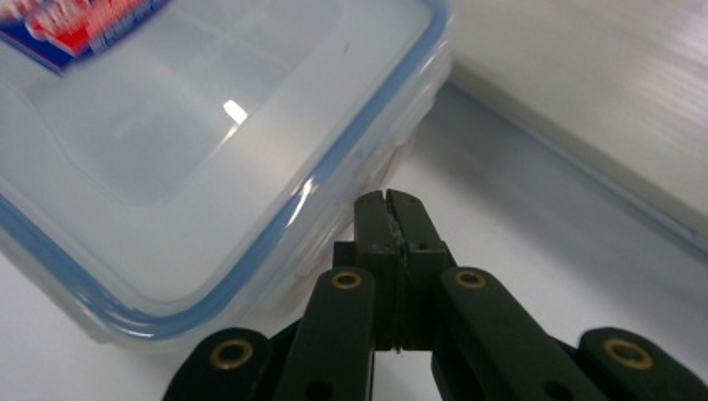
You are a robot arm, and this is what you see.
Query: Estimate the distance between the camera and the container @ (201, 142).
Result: The container @ (201, 142) sits about 6.7 in away.
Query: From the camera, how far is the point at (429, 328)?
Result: Estimated at 3.1 in.
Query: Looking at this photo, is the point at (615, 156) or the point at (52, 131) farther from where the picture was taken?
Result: It's the point at (52, 131).
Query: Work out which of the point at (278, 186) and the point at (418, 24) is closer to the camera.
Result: The point at (278, 186) is nearer the lens.
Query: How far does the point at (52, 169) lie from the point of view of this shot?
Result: Depth: 6.4 in.
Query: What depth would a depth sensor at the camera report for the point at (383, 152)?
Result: Close to 6.5 in.
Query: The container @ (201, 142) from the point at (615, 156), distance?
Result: About 6.9 in, straight-line.
